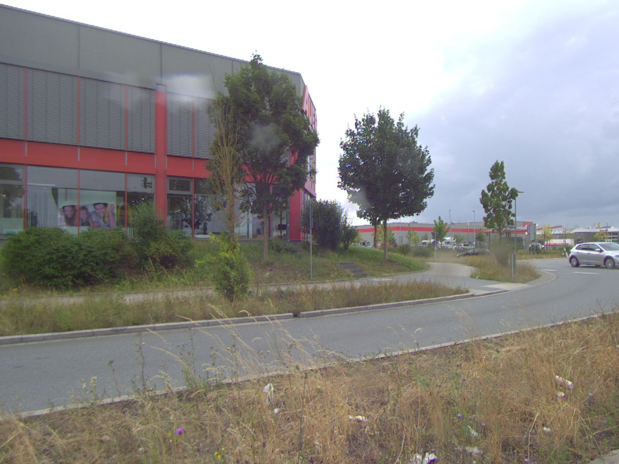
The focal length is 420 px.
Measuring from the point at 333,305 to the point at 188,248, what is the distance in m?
11.3

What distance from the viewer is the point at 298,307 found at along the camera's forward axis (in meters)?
10.1

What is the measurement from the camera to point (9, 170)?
24.2m

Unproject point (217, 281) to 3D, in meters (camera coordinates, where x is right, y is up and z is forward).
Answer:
(-2.27, -1.18, 10.26)

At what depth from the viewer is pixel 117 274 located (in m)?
14.6

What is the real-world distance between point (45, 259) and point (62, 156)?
31.6ft

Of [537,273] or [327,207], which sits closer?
[537,273]

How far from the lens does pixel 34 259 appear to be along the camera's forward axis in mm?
12687

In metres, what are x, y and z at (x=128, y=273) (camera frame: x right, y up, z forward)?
(-6.60, -1.47, 15.09)

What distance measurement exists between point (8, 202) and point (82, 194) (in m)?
12.7

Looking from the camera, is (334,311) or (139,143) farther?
(139,143)

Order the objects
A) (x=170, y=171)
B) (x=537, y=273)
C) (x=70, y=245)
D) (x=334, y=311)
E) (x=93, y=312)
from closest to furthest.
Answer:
(x=93, y=312), (x=334, y=311), (x=70, y=245), (x=537, y=273), (x=170, y=171)

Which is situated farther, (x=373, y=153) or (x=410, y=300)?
(x=373, y=153)

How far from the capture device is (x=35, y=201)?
22466 mm

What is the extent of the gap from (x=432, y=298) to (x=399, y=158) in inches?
452

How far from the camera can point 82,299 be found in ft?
31.2

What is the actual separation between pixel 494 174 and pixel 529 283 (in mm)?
11142

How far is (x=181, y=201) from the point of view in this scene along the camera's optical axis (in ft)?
139

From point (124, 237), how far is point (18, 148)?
8.76 m

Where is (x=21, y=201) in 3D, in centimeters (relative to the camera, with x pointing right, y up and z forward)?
(-1361, 137, 1949)

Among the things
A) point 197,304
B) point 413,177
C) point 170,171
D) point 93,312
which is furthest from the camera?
point 170,171

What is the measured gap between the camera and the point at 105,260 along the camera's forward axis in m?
14.4

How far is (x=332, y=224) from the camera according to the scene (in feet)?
81.3
